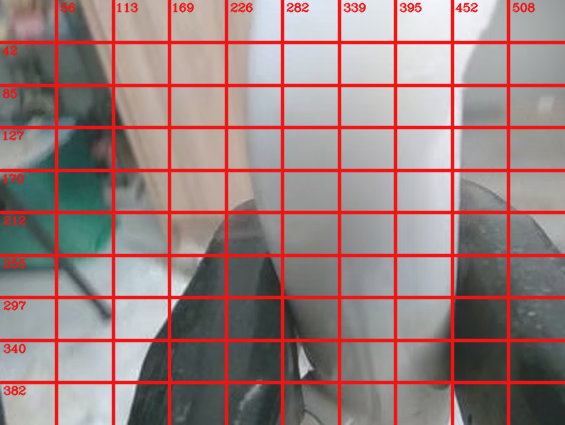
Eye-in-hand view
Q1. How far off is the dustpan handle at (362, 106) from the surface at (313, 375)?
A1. 4cm

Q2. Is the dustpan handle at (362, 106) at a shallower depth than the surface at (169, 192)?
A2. Yes

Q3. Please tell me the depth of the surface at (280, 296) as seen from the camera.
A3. 7cm

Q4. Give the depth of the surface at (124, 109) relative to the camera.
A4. 110cm

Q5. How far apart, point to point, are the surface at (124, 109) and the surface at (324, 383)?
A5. 109cm

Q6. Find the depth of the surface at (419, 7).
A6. 6cm

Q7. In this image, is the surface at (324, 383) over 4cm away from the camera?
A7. Yes

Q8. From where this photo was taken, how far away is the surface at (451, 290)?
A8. 7cm

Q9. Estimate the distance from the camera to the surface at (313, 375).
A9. 8cm

